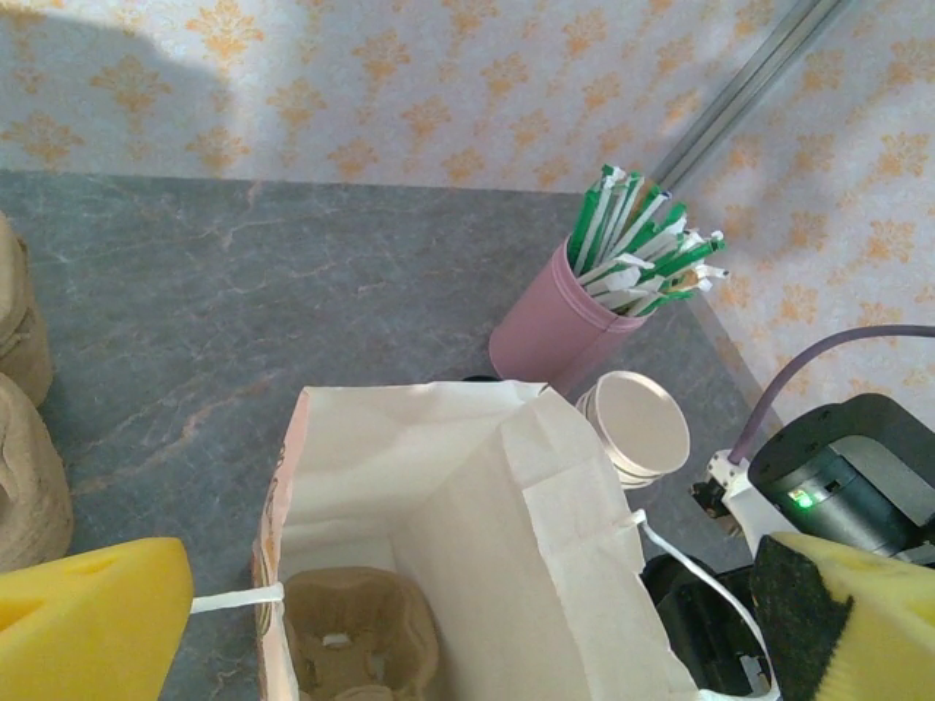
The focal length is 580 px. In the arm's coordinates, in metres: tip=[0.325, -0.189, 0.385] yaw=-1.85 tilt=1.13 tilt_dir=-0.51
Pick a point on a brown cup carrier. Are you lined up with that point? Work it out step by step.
Brown cup carrier: at (352, 630)
Where the gripper would land, going straight down: below the picture
Gap right in the picture ≈ 0.073 m
Gap up in the picture ≈ 0.053 m
Picture right, in the arm's axes = (cos(yaw), sin(yaw)) = (cos(-1.85), sin(-1.85)) = (-0.276, -0.961)
Picture up, in the arm's axes = (-sin(yaw), cos(yaw)) = (0.961, -0.276)
Move = gap right × picture right + gap up × picture up = 0.073 × (-0.276, -0.961) + 0.053 × (0.961, -0.276) = (0.031, -0.085) m
New position = tip + move = (0.325, -0.189) + (0.031, -0.085) = (0.356, -0.274) m
Length of the move = √(0.031² + (-0.085)²) = 0.090 m
Lined up (within 0.02 m)? 0.090 ≥ 0.02, so no
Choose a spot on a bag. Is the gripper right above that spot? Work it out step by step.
Bag: at (440, 484)
Where the gripper would land, going straight down: below the picture
Gap right in the picture ≈ 0.089 m
Gap up in the picture ≈ 0.120 m
Picture right, in the arm's axes = (cos(yaw), sin(yaw)) = (cos(-1.85), sin(-1.85)) = (-0.276, -0.961)
Picture up, in the arm's axes = (-sin(yaw), cos(yaw)) = (0.961, -0.276)
Move = gap right × picture right + gap up × picture up = 0.089 × (-0.276, -0.961) + 0.120 × (0.961, -0.276) = (0.091, -0.119) m
New position = tip + move = (0.325, -0.189) + (0.091, -0.119) = (0.416, -0.308) m
Length of the move = √(0.091² + (-0.119)²) = 0.150 m
Lined up (within 0.02 m)? 0.150 ≥ 0.02, so no
